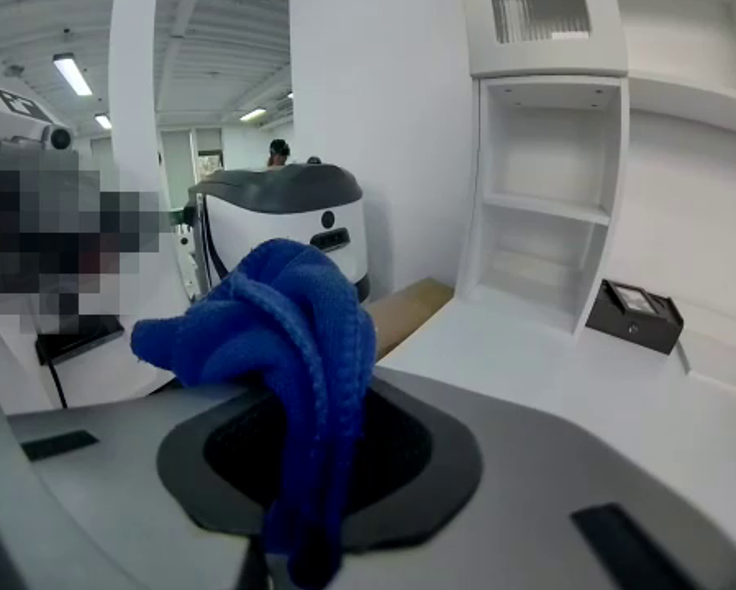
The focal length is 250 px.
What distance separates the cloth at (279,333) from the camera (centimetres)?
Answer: 8.6 centimetres
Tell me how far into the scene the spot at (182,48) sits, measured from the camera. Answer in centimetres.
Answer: 130.9 centimetres
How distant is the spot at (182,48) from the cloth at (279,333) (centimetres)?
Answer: 331.1 centimetres
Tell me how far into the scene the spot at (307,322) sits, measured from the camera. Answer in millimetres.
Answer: 91 millimetres
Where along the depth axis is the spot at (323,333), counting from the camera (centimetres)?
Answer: 8.7 centimetres
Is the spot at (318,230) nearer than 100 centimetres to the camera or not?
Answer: yep
